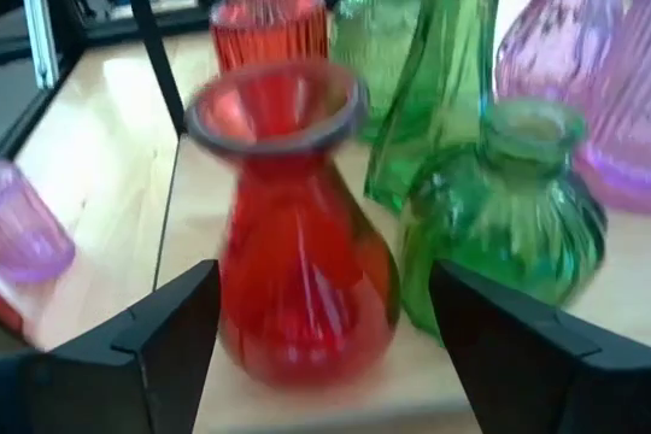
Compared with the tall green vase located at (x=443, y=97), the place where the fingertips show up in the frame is lower.
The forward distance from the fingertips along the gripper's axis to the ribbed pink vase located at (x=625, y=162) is 8.9 cm.
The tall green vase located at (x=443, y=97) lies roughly 10.3 cm from the fingertips.
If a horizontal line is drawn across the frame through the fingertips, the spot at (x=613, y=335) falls below it.
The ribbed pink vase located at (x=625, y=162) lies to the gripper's right.
